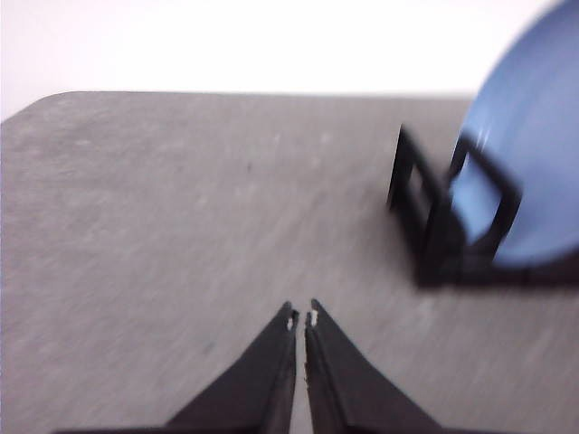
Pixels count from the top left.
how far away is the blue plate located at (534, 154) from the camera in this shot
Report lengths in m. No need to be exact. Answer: Around 0.34 metres.
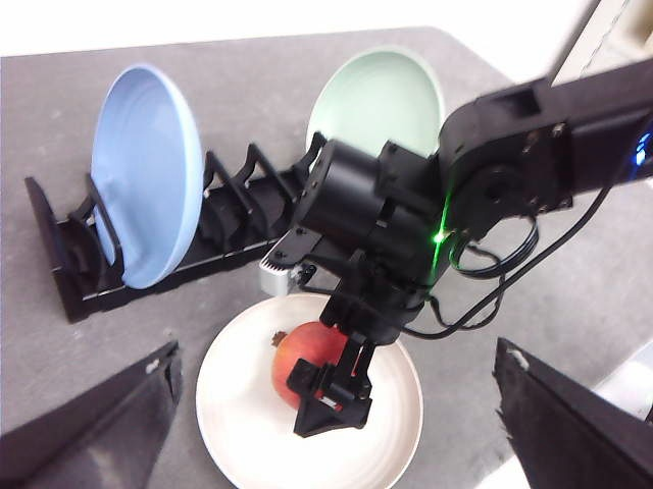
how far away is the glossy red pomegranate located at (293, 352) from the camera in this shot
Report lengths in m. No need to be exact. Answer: Around 0.39 metres.
